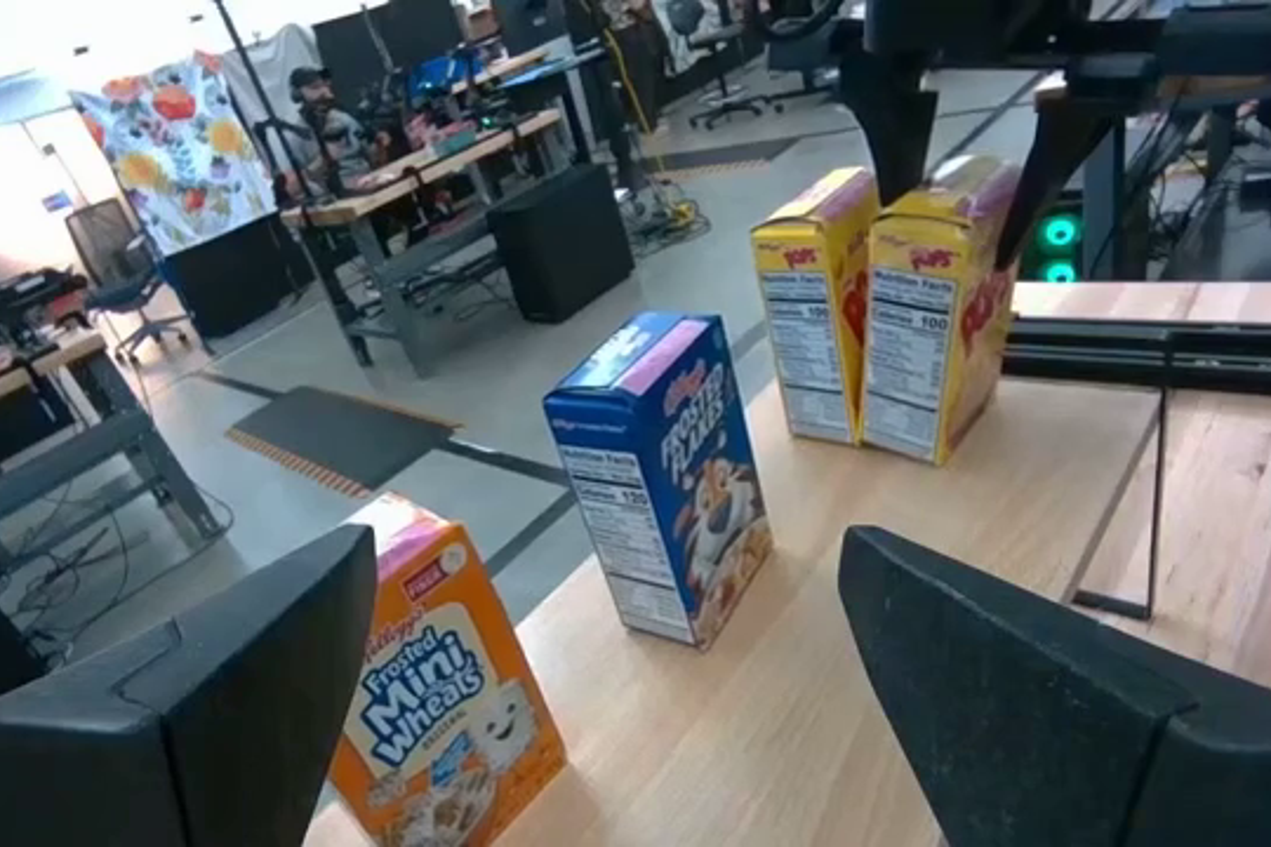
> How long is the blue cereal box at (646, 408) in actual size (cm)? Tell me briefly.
Looks like 13.3 centimeters.
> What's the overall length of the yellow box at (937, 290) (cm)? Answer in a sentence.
I'd say 13.8 centimeters.
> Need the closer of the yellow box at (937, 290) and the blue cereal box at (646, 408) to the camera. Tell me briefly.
Closer: the blue cereal box
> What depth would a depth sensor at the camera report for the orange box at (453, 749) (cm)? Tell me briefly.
Roughly 24.8 centimeters.
